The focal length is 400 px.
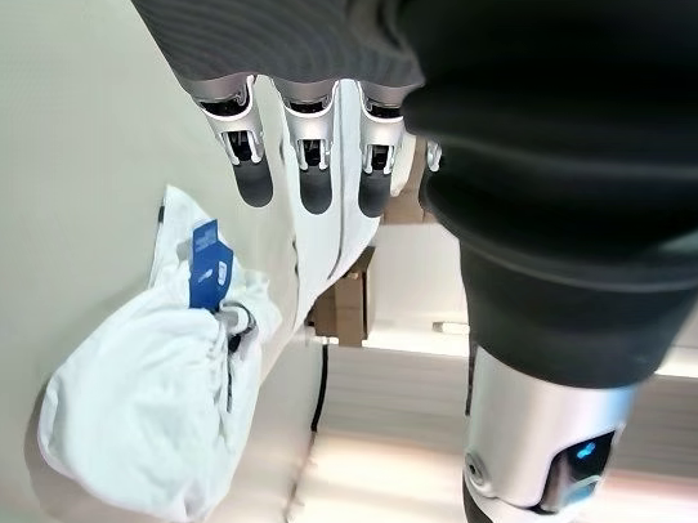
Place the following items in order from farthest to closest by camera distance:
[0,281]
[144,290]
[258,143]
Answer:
[144,290] → [0,281] → [258,143]

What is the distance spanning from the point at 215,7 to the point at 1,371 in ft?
1.01

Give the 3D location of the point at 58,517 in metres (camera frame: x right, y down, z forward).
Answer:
(-0.233, 0.205, 0.302)

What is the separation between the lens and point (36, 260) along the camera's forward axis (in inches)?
10.70

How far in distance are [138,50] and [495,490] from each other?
402 mm

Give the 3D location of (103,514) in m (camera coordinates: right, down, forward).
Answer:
(-0.213, 0.221, 0.330)

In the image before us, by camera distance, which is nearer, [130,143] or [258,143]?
[258,143]

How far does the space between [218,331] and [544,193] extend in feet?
1.38

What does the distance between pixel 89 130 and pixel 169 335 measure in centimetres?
18.5

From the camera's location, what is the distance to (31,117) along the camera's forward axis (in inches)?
10.41

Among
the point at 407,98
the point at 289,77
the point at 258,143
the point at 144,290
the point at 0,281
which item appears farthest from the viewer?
the point at 144,290

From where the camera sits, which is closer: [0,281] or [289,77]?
[289,77]

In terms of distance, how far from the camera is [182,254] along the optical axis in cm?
38.7

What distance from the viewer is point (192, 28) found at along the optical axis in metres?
0.08

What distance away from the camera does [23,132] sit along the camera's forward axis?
0.853 feet

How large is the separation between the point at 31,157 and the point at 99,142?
5.3cm

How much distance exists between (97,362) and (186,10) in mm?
308

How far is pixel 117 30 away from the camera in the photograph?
325 millimetres

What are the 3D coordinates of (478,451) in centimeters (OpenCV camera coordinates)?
(2.3, 3.4, 6.9)

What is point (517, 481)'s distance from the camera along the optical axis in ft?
0.21

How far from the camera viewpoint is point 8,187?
25.5 cm

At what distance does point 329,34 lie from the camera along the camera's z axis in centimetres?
7.1
